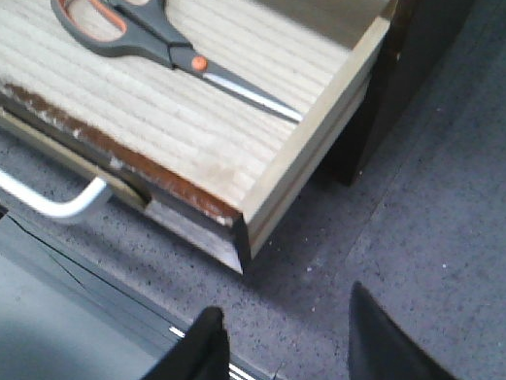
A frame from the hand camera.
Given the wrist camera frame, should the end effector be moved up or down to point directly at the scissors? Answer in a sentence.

In image space, the end effector points at the scissors after moving up.

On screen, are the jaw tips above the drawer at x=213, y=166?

No.

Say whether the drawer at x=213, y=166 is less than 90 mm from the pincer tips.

No.

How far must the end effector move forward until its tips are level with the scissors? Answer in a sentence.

The forward distance from the fingertips along the tool axis to the scissors is 238 mm.

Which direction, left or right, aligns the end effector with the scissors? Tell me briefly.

Measured against the claw, the scissors lie left.

